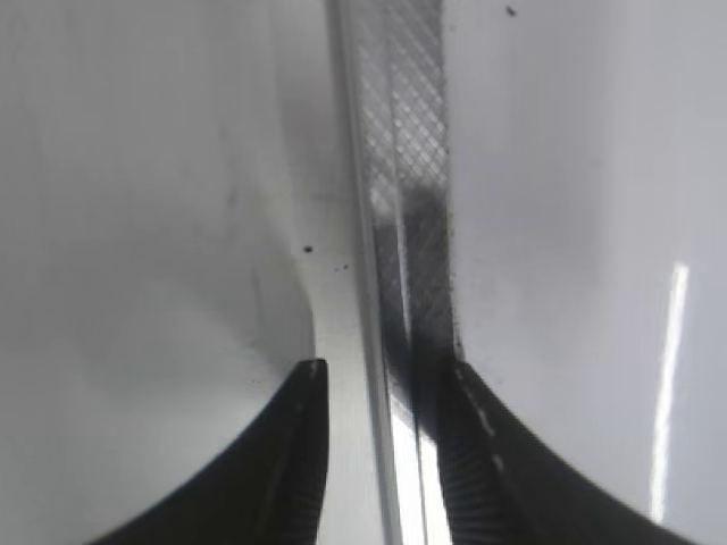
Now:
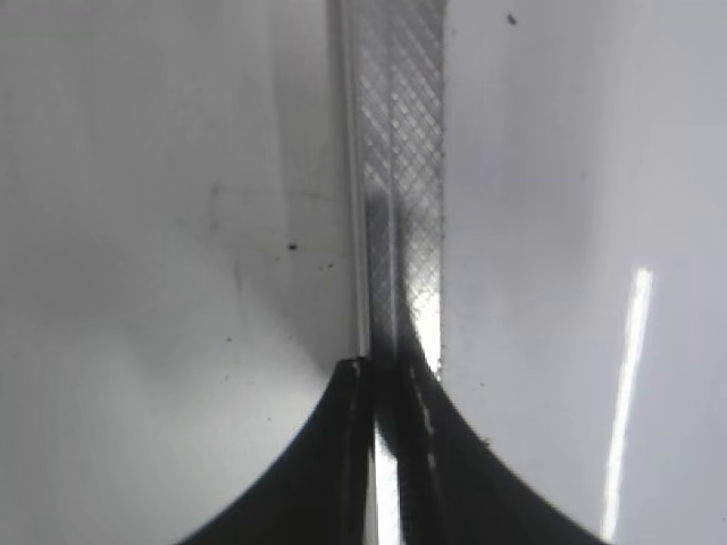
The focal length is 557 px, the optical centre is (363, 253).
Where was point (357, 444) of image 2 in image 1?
on the gripper
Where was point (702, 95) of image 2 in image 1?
[726, 95]
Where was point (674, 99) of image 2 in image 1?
[696, 100]
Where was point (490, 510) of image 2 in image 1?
on the gripper
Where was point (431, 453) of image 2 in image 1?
on the gripper
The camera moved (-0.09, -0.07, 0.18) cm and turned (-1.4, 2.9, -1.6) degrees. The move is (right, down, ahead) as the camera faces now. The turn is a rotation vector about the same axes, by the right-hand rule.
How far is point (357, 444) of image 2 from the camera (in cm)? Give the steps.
In image 1: it moves with the camera, so can't triangulate
Depth by eye ≈ 8.6 cm
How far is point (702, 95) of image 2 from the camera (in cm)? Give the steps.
In image 1: (726, 95)
Lens distortion: small
Corrected for the turn = (726, 95) rotated by (1.4, -2.9, 1.6) degrees = (694, 95)
Disparity in x = 694 - 702 = -8 px, too small to triangulate
Depth by eye ≈ 11.3 cm
